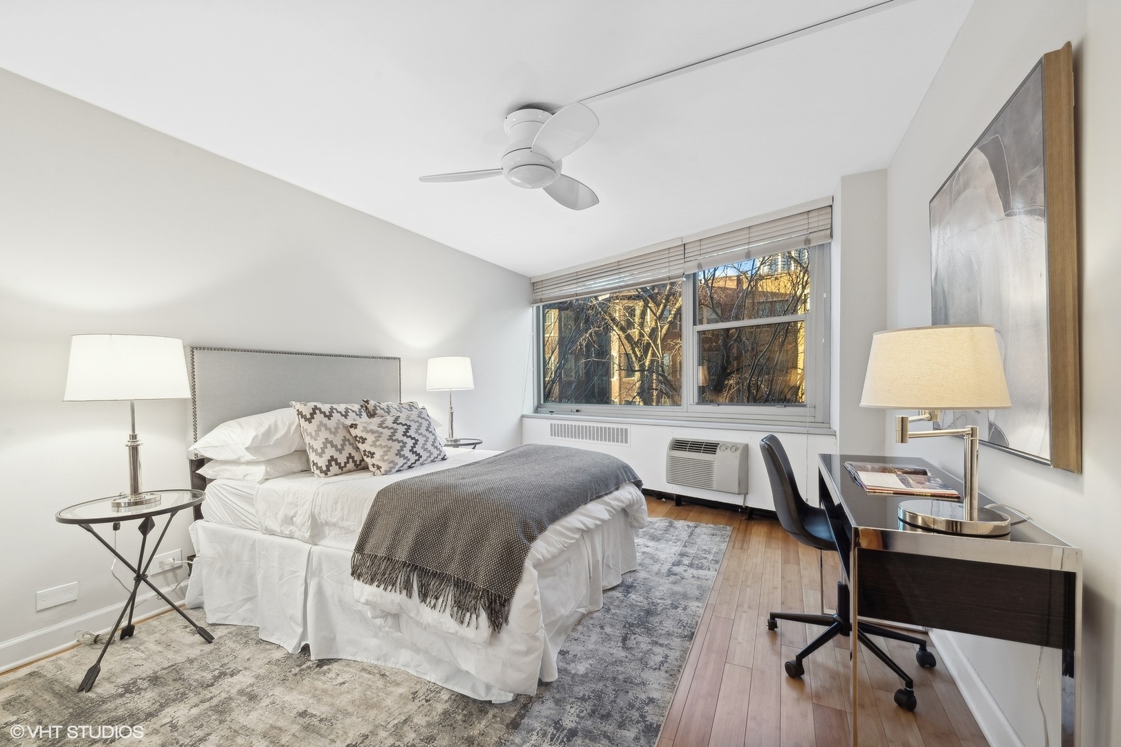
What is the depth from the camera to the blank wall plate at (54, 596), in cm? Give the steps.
Edge pixels: (36, 601), (77, 590)
Actual size parallel to the image plane ~ 18.6 cm
Size in the image = sqrt((77 - 36)**2 + (601 - 590)**2) = 42 px
Focal length ~ 440 px
Depth = focal length * actual size / size in the image = 440 * 18.6 / 42 = 194.9 cm
